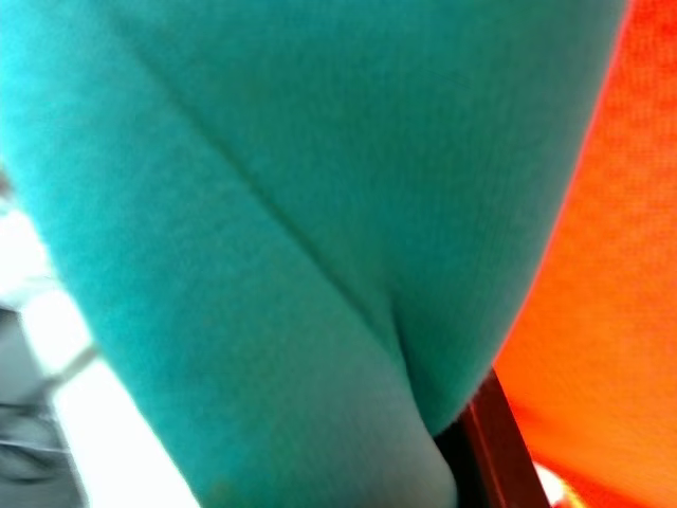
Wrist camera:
Depth to the surface at x=276, y=405, please. 5.2 centimetres
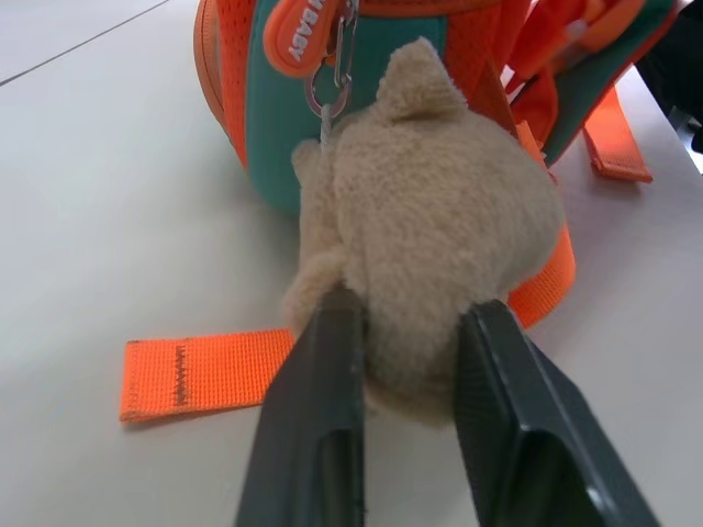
Depth to the surface at x=623, y=318, please. 17.7 centimetres
